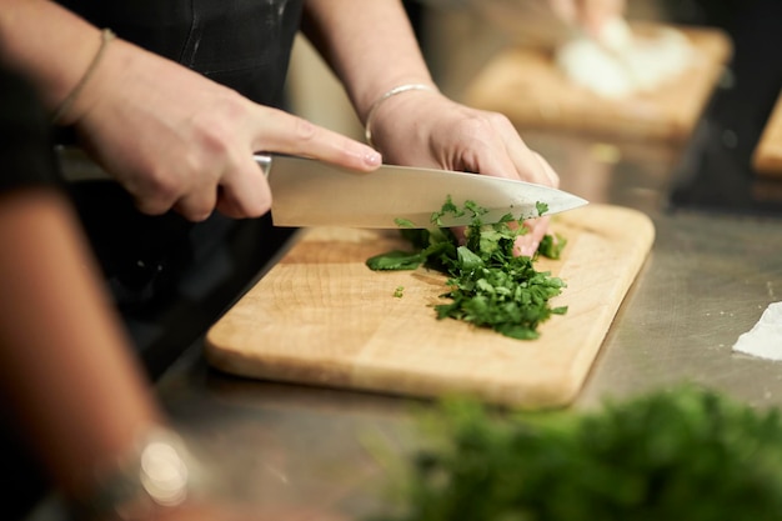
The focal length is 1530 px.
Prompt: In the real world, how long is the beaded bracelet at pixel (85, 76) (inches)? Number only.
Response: 2.3

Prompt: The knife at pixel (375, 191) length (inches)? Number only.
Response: 13.3

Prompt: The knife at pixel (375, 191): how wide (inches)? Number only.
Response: 1.5

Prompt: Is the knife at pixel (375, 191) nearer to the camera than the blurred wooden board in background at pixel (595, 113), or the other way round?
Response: knife

